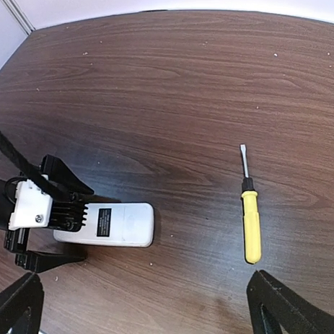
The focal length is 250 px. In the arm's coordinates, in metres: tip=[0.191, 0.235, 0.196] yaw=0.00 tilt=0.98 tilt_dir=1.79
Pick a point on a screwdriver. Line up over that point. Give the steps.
Screwdriver: at (251, 225)
Going straight down, the gripper lands at: (197, 287)
Offset right in the picture ≈ 0.067 m
Offset up in the picture ≈ 0.062 m
Picture right, in the arm's axes = (cos(yaw), sin(yaw)) = (cos(0.00), sin(0.00)) = (1.000, 0.000)
Picture up, in the arm's axes = (-sin(yaw), cos(yaw)) = (0.000, 1.000)
Move = offset right * picture right + offset up * picture up = 0.067 * (1.000, 0.000) + 0.062 * (0.000, 1.000) = (0.067, 0.062) m
New position = tip + move = (0.191, 0.235) + (0.067, 0.062) = (0.258, 0.297) m
Distance to move = sqrt(0.067^2 + 0.062^2) = 0.091 m
Lined up to begin with (within 0.02 m)? 0.091 >= 0.02, so no
